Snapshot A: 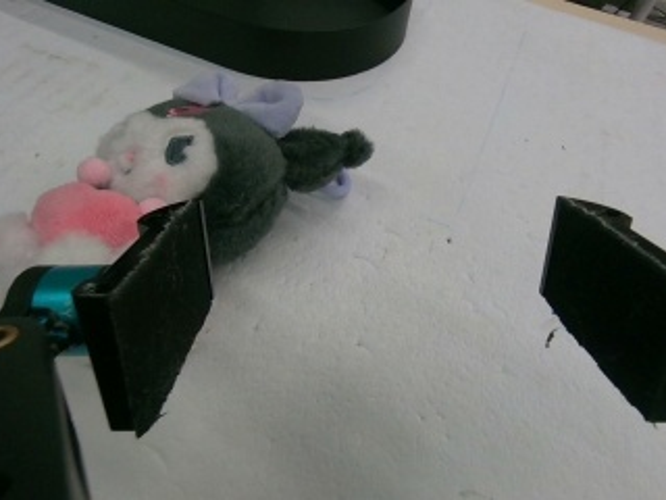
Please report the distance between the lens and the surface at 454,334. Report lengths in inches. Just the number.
6.6

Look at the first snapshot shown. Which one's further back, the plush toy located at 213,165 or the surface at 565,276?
plush toy located at 213,165

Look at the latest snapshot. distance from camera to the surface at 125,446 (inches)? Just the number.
5.3

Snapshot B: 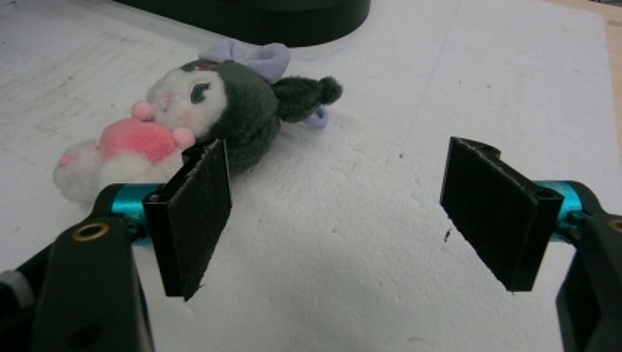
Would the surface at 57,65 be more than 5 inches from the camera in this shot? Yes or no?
yes

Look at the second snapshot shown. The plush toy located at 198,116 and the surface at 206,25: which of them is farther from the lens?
surface at 206,25

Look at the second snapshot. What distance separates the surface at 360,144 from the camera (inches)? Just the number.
7.6

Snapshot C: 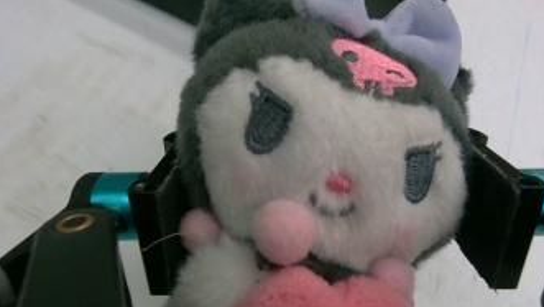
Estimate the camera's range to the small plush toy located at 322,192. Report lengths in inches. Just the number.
2.7

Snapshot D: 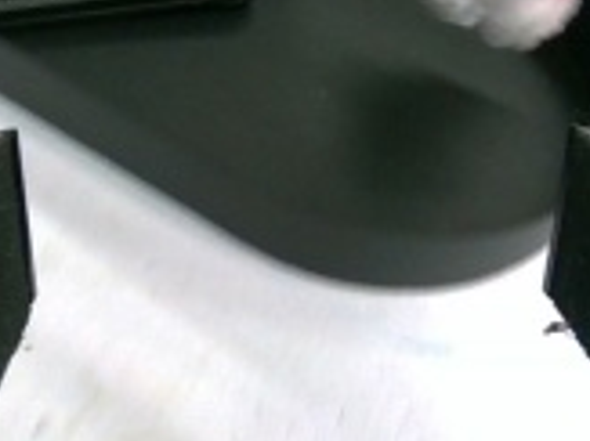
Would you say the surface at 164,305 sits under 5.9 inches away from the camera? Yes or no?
no

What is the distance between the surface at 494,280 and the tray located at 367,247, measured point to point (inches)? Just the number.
1.9

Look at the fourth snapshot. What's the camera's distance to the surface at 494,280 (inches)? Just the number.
8.9

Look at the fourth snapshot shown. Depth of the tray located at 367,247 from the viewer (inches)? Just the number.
7.9

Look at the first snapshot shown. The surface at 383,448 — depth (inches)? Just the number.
5.6

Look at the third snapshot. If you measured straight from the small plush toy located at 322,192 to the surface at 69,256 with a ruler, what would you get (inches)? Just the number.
1.8

